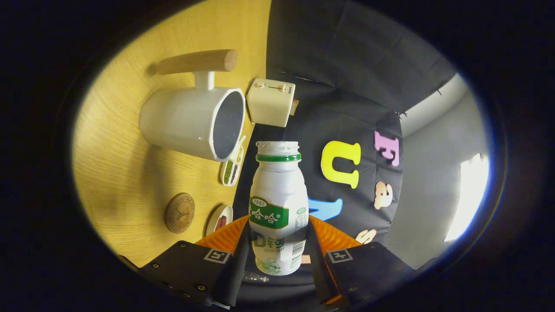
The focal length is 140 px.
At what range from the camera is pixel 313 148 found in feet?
3.37

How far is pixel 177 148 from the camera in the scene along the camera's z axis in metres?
0.13

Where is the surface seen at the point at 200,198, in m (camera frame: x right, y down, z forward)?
(-0.215, 0.113, 0.322)

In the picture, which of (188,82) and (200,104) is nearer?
(200,104)

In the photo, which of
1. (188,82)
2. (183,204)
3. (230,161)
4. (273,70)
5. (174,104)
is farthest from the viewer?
(273,70)

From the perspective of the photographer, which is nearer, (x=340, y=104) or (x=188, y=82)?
(x=188, y=82)

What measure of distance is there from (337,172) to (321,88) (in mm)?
879

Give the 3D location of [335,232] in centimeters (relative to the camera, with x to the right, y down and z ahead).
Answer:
(4.7, 7.0, 10.3)

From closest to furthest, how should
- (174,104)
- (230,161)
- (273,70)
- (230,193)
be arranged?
(174,104)
(230,161)
(230,193)
(273,70)

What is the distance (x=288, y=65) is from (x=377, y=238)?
1894mm

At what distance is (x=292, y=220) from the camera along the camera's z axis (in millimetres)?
105

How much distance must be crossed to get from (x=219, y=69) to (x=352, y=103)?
1.44 metres

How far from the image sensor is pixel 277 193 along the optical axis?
0.10 meters

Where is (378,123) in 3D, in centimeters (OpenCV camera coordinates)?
(105.0, -47.3, 121.7)

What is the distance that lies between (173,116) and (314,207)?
37.16 inches

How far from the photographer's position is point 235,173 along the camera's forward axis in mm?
624

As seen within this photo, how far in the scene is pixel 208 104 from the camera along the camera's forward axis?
106 millimetres

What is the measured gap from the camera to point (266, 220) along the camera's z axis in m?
0.10

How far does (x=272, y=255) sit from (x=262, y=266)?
4.1 cm

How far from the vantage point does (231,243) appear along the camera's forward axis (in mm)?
85

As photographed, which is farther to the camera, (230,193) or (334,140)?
(334,140)

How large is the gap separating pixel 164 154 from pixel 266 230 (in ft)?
0.63

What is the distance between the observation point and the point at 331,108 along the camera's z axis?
1.15 meters
